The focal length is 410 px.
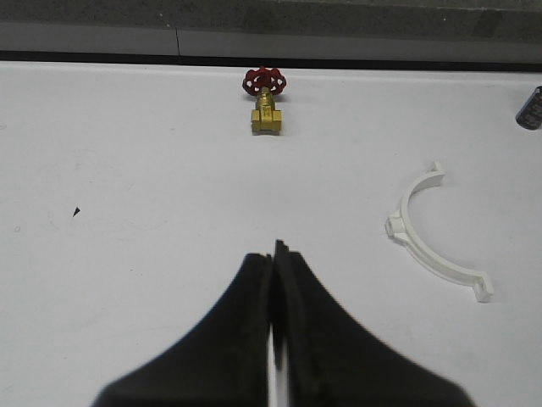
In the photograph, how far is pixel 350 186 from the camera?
44.1cm

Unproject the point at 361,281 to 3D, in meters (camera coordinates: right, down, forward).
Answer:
(0.081, 0.087, 0.376)

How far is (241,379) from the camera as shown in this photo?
62mm

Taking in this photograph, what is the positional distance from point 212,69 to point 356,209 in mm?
269

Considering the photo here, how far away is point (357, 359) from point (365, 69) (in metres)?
0.54

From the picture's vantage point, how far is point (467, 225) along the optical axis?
1.377ft

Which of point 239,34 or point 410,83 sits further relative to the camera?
point 410,83

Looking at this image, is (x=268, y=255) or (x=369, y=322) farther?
(x=369, y=322)

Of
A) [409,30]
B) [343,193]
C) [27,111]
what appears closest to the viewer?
[343,193]

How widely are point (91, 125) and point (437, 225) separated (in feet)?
1.27

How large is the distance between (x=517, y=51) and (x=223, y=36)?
15.51 inches

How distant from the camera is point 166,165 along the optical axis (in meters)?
0.44

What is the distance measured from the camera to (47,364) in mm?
316

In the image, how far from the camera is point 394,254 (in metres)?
0.40

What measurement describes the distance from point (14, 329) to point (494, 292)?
406 mm

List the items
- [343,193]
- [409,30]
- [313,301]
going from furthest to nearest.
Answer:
[409,30], [343,193], [313,301]

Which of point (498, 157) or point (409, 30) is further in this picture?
point (409, 30)

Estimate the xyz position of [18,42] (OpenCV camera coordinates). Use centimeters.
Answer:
(-31.5, -17.6, 51.9)

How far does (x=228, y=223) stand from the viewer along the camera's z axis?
403mm

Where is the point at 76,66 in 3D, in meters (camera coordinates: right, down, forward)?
(-0.246, -0.149, 0.528)

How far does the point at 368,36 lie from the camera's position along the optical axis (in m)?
0.52

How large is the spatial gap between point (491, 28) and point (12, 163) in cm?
57.0

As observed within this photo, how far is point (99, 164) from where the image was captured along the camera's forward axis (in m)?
0.44
